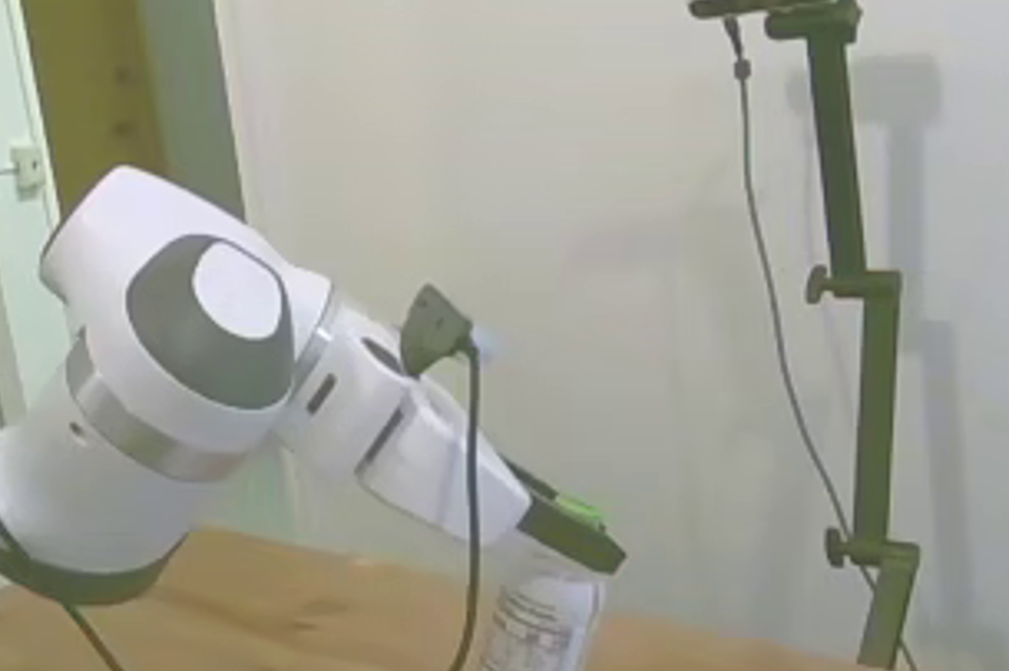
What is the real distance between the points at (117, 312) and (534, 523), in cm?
27.0
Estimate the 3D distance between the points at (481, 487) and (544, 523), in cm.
10.2
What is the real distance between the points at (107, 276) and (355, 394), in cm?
12.9
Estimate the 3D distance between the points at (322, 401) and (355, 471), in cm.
3.8
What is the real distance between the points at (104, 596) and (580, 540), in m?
0.27
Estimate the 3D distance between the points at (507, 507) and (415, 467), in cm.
5.0
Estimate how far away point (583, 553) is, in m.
0.73
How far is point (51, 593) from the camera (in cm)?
60.8
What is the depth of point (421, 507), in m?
0.63
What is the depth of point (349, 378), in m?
0.64
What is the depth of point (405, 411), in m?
0.63
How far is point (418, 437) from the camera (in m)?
0.62
